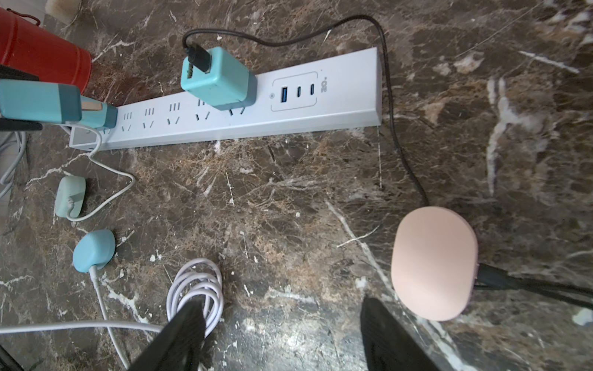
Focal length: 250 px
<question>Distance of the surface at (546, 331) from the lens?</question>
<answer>Roughly 14.8 cm.</answer>
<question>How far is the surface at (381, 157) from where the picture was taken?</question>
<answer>The surface at (381, 157) sits about 19.1 cm away.</answer>
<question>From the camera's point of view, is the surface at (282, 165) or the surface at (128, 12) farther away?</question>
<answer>The surface at (128, 12) lies farther out.</answer>
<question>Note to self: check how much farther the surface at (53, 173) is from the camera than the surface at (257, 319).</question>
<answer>19.9 cm farther.</answer>
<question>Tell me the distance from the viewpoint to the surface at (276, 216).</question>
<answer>It's about 22.4 cm away.</answer>
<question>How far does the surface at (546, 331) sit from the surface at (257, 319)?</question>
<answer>I'd say 18.9 cm.</answer>
